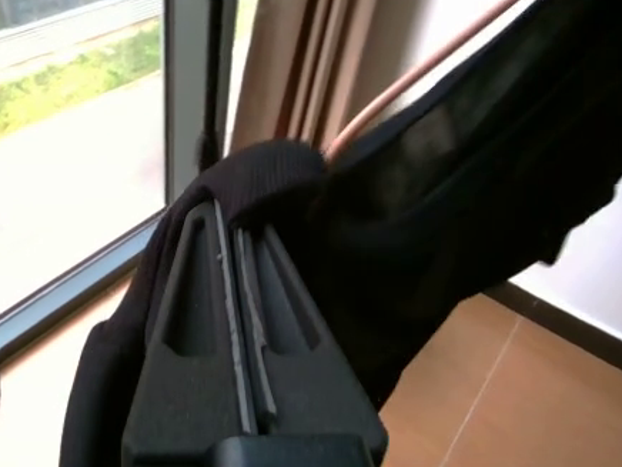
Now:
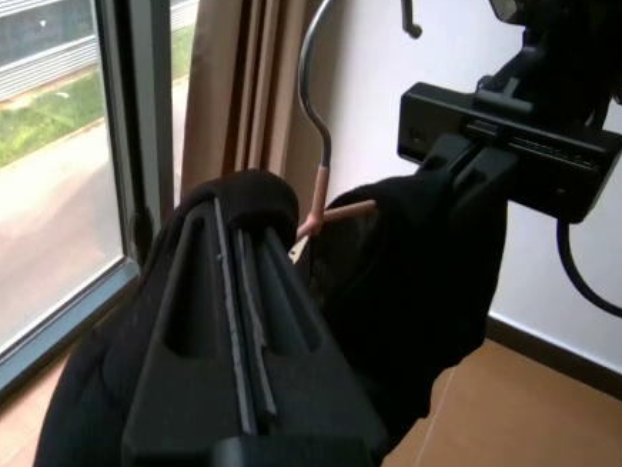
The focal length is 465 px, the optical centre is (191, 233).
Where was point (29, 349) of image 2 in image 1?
[65, 292]
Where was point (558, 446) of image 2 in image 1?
[611, 445]
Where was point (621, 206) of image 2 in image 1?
out of view
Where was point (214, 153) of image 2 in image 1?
[269, 106]
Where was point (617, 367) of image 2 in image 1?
out of view
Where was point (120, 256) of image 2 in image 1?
[162, 205]
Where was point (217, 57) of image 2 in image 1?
[284, 0]
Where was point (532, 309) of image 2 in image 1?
[598, 299]
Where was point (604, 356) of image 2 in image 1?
out of view
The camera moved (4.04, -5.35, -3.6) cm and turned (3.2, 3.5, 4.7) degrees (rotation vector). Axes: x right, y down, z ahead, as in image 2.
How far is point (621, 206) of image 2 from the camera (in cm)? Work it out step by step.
Match in image 1: out of view, so can't triangulate
Estimated depth ≈ 100.3 cm
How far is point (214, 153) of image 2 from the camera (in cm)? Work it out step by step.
Match in image 1: (269, 106)
Lens distortion: small
With the camera's turn undone = (269, 106) rotated by (-3.2, -3.5, -4.7) degrees = (230, 130)
Shift in y = 130 − 153 = -23 px
Pixels from centre = 130 − 233 = -103 px
Depth = (focal length × move down − pixels from centre × move ahead) ÷ shift = (465 × (-5.35) − (-103) × (-3.6)) ÷ (-23) = (-2487.75 − 370.8) ÷ (-23) = -2858.55 ÷ (-23) = 124.3 cm
